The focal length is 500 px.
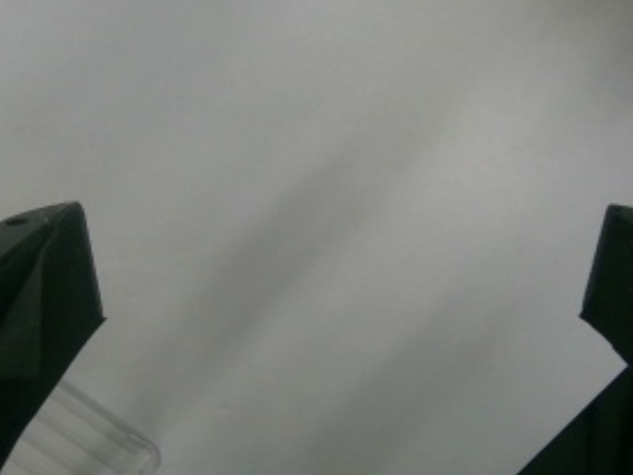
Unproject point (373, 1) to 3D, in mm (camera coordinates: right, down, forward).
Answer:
(20, -84, 177)

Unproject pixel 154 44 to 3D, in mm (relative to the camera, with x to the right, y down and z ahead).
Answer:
(-56, -67, 173)

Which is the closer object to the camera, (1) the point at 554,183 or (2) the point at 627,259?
(2) the point at 627,259

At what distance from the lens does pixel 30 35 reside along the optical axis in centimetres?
17.0

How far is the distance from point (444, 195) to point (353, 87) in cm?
5.2

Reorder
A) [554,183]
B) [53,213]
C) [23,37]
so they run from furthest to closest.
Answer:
[554,183] → [23,37] → [53,213]

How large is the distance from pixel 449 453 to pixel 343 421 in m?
0.047

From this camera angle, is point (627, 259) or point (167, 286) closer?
point (627, 259)

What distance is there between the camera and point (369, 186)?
18.5cm

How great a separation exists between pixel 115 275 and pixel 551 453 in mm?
207

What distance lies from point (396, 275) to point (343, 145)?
0.053m

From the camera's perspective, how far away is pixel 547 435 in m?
0.203

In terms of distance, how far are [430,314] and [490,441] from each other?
0.202ft

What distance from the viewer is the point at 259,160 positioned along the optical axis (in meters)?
0.181

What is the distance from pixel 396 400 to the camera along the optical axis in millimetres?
197

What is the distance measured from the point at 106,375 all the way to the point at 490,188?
0.163 meters

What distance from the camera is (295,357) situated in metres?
0.192

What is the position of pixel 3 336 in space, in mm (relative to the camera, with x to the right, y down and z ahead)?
(-41, 13, 65)

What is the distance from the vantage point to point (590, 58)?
18.5cm

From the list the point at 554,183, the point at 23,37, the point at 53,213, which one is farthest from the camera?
the point at 554,183

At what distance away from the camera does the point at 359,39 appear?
0.178 m

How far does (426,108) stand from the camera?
183 millimetres
